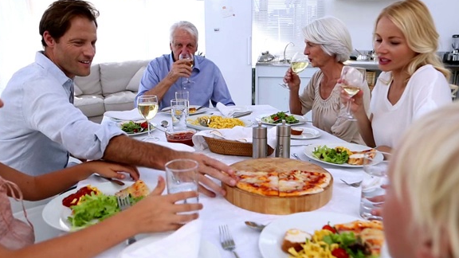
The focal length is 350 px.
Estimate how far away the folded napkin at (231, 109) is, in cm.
243.4
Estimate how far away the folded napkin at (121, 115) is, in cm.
233.0
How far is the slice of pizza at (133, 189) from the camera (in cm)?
112.4
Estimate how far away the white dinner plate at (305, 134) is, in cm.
191.8
